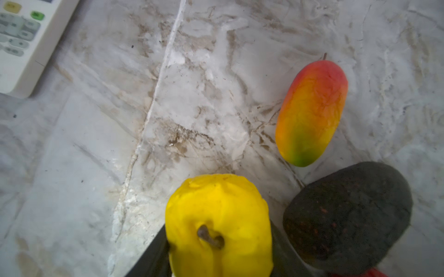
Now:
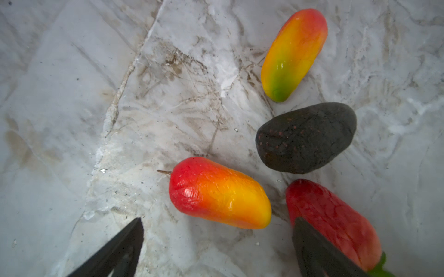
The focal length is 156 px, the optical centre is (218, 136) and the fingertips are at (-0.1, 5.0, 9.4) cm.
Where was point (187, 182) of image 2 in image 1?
out of view
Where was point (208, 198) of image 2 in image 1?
out of view
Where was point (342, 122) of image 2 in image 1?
[393, 203]
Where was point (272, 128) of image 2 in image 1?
[304, 219]
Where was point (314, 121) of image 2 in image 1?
[358, 213]
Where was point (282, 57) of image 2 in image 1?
[300, 130]
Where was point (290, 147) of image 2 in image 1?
[332, 251]
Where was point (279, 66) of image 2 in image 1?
[298, 140]
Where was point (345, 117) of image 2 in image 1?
[396, 194]
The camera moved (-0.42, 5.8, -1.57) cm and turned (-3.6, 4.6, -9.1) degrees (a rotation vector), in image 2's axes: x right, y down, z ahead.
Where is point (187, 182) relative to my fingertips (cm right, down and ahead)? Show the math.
In image 1: out of view, so can't triangulate
Depth by eye ≈ 11.1 cm
Right of the camera ≈ -2.2 cm
Down from the camera ≈ 3.1 cm
From the fingertips = (right, down, depth) − fingertips = (-2.2, 3.1, 11.1) − (-0.1, 5.0, 9.4) = (-2.1, -1.9, 1.7) cm
Is that point where the fingertips would close? no
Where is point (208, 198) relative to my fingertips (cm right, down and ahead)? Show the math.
In image 1: out of view, so can't triangulate
Depth by eye ≈ 10.9 cm
Right of the camera ≈ -0.7 cm
Down from the camera ≈ 4.1 cm
From the fingertips = (right, down, depth) − fingertips = (-0.7, 4.1, 10.9) − (-0.1, 5.0, 9.4) = (-0.6, -0.9, 1.5) cm
Is that point where the fingertips would close? no
